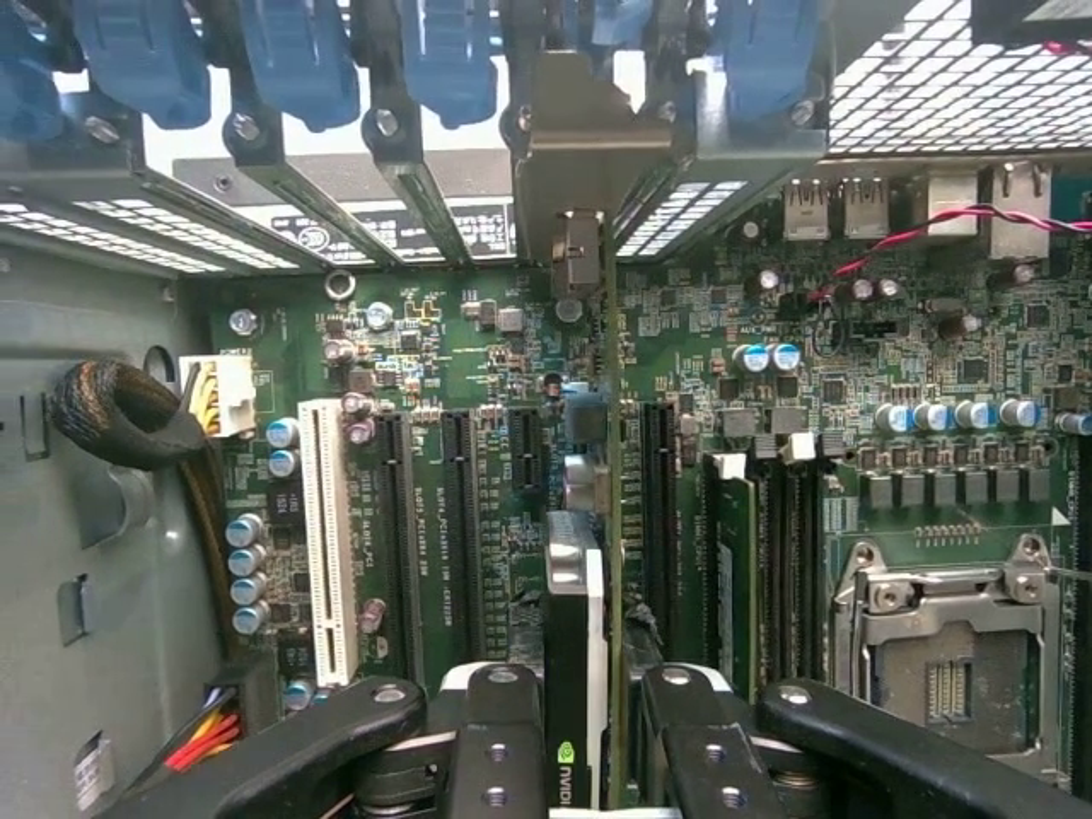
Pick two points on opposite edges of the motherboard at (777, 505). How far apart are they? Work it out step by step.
Real size ≈ 27.4 cm
Opposite edges: (228, 494), (1078, 512)
Apparent size = √((1078 - 228)² + (512 - 494)²) = 850 px
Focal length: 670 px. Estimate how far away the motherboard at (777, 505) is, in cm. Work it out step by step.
Depth = focal length × real size / apparent size = 670 × 27.4 / 850 = 21.6 cm
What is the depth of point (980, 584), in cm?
21.5
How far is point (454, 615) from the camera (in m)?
0.213
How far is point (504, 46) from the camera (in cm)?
9.3
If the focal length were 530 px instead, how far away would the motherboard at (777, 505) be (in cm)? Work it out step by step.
Depth = focal length × real size / apparent size = 530 × 27.4 / 850 = 17.1 cm
